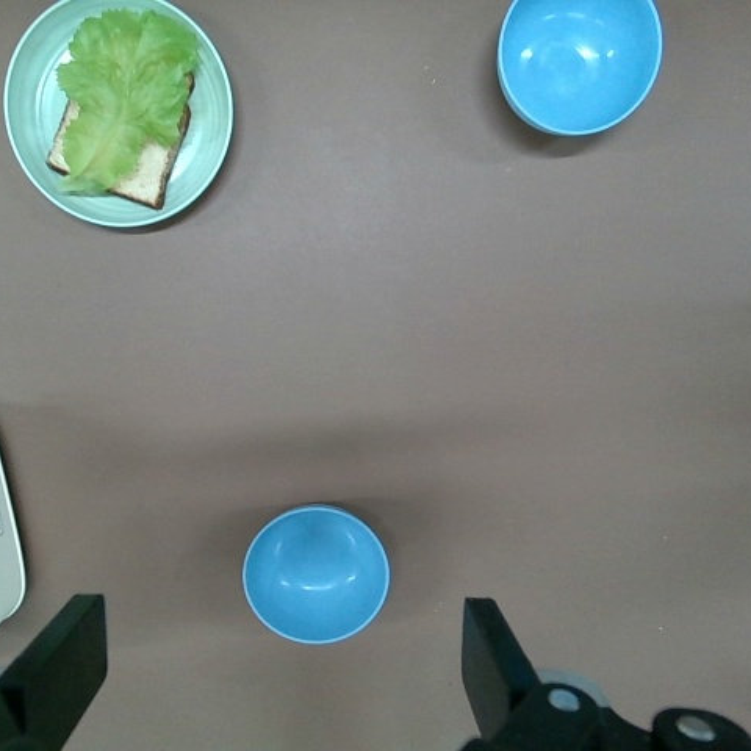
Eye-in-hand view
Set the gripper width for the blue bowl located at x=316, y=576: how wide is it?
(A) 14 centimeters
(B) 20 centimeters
(A)
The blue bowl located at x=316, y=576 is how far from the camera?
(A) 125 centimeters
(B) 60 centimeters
(B)
